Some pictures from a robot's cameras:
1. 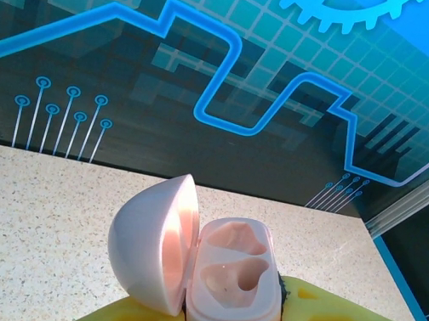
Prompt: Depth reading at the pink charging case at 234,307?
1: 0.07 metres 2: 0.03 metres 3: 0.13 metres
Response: 1

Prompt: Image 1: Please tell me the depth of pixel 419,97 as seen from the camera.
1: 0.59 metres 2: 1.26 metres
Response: 1

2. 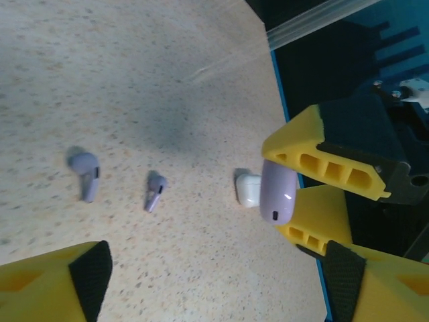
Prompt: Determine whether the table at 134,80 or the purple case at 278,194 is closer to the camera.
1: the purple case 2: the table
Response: 1

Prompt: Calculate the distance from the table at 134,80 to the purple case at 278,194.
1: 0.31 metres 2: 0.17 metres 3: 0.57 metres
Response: 2

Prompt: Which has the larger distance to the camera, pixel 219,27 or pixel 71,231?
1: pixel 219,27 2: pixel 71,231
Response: 1

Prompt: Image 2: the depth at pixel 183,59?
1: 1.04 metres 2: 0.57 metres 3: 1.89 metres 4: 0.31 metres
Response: 4

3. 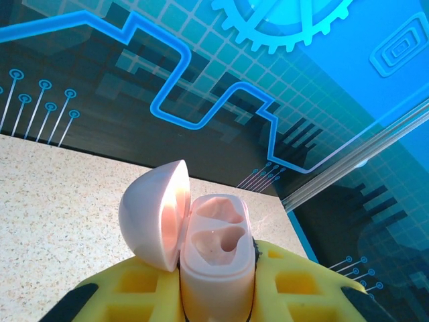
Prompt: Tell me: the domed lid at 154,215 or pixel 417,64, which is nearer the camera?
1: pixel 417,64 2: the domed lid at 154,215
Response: 2

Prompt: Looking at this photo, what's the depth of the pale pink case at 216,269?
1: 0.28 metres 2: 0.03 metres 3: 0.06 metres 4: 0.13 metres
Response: 3

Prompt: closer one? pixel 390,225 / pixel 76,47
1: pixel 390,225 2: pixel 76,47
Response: 2

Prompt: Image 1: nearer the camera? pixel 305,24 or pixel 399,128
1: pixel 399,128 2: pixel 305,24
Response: 2

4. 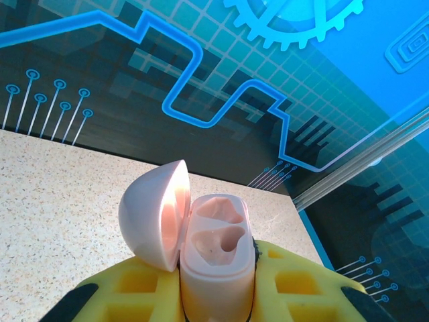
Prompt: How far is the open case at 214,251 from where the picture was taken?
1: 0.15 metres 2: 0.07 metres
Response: 2

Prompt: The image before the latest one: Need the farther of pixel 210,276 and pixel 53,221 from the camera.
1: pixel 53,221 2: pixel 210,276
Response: 1

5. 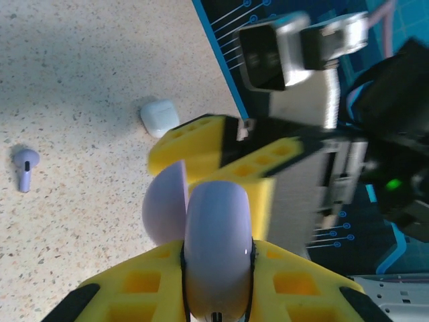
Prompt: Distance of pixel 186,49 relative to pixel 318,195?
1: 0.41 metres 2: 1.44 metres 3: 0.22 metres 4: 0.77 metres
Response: 1

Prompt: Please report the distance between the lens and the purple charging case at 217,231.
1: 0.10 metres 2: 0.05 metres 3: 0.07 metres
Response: 3

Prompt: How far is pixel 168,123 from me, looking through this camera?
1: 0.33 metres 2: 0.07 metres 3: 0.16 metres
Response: 1

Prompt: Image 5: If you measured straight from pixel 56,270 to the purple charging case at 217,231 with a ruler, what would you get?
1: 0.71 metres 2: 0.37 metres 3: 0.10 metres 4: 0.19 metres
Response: 4

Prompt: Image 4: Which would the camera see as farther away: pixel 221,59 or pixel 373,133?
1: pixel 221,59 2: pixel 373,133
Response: 2

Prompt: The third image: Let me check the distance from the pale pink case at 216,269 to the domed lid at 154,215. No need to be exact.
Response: 0.02 metres.

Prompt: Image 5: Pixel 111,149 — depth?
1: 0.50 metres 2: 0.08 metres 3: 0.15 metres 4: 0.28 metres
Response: 4

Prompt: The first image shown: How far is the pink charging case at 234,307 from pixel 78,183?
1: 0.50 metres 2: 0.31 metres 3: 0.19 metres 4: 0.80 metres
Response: 1

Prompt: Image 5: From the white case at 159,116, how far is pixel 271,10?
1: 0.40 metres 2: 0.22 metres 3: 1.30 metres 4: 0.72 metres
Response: 1

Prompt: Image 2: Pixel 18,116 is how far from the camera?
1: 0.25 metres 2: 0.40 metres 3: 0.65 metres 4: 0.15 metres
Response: 4

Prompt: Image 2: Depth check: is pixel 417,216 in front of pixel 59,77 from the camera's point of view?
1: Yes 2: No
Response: 1

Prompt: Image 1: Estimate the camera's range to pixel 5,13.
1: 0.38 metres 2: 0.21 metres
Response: 1

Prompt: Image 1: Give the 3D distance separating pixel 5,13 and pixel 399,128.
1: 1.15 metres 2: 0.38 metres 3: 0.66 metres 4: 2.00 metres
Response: 3

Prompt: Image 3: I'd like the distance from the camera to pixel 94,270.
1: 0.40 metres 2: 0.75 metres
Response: 1

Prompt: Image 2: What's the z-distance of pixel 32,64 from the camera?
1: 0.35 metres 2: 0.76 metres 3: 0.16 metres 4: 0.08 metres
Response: 3

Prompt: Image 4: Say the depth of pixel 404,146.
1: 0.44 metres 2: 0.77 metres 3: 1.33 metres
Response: 2

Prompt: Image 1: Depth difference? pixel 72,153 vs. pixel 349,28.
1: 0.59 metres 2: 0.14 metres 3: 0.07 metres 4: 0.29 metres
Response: 3

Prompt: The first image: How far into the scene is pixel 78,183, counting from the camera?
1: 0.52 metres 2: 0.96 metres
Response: 1

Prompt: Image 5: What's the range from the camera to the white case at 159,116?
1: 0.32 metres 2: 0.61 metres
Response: 1

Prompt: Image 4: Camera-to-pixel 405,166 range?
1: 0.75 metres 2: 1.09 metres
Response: 1

